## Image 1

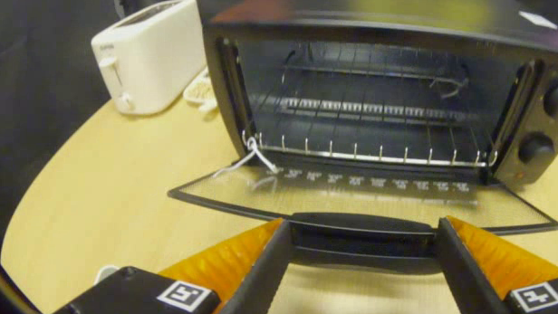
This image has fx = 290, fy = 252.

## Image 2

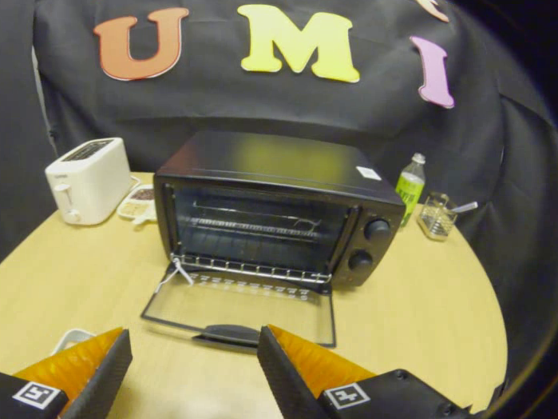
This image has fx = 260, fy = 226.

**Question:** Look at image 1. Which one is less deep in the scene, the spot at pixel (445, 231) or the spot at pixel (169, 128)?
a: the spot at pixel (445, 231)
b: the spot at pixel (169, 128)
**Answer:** a

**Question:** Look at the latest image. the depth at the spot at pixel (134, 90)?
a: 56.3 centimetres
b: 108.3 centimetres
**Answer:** a

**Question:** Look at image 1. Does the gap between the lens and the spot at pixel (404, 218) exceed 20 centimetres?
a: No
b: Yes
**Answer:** b

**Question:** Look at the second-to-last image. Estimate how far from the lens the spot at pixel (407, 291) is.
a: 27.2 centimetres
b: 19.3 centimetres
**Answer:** b

